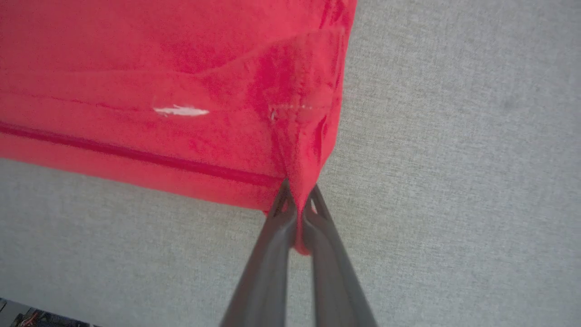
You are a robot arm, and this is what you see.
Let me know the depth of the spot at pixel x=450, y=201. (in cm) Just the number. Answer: 14.4
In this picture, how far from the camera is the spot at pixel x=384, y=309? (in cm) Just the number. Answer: 15.3
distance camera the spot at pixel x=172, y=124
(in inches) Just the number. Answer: 5.2
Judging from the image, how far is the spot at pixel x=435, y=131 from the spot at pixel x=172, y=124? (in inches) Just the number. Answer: 6.3
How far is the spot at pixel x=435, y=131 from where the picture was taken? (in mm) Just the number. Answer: 139
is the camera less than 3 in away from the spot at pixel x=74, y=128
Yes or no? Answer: no
